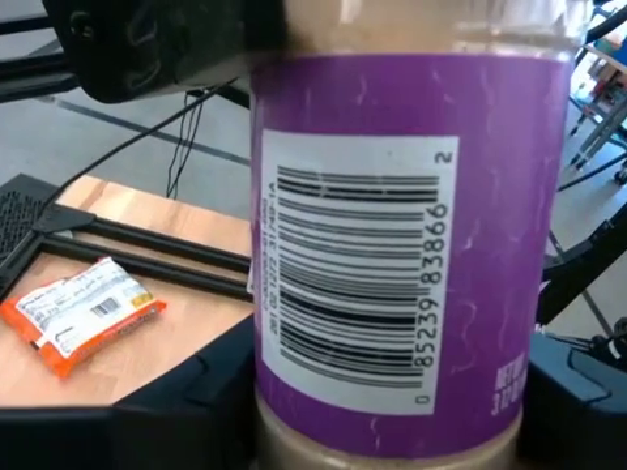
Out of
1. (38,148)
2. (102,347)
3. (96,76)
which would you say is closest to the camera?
(96,76)

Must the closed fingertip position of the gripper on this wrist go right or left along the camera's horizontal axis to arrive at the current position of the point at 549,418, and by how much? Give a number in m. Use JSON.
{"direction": "right", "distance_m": 0.024}

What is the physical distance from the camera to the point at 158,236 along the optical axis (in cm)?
64.4

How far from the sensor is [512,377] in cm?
6.2

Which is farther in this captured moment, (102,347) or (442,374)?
(102,347)

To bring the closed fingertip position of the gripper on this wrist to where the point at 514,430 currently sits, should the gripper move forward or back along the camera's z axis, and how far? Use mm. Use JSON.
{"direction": "back", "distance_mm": 43}

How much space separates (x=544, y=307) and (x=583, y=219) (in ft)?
11.24

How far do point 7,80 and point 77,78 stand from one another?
24 millimetres

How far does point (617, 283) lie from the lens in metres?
2.84

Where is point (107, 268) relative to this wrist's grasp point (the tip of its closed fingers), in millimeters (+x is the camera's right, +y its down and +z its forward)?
(-278, 23, 442)

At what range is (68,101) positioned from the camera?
2370 millimetres

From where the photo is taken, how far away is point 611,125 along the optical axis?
13.846 ft

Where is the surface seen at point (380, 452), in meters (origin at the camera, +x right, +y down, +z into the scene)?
(0.010, 0.031, 0.060)

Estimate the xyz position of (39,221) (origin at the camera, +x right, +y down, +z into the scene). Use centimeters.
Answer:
(-37.5, -1.9, 58.6)

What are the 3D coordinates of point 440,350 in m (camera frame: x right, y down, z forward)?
(0.017, 0.015, 0.056)

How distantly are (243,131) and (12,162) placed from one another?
1.25m

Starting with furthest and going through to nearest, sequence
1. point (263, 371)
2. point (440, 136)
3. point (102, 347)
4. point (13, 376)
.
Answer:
point (102, 347) → point (13, 376) → point (263, 371) → point (440, 136)

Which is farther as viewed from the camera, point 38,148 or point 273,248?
point 38,148

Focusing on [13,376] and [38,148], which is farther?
[38,148]

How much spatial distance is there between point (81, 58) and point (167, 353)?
0.49 m

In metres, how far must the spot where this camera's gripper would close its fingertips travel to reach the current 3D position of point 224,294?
0.53

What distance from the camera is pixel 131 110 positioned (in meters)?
2.50

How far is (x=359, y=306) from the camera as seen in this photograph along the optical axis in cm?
5.6

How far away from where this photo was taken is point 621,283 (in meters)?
2.86

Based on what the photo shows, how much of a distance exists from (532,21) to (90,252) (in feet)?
2.06

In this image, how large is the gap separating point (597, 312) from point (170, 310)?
8.942 ft

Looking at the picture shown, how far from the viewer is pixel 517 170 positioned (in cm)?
5.3
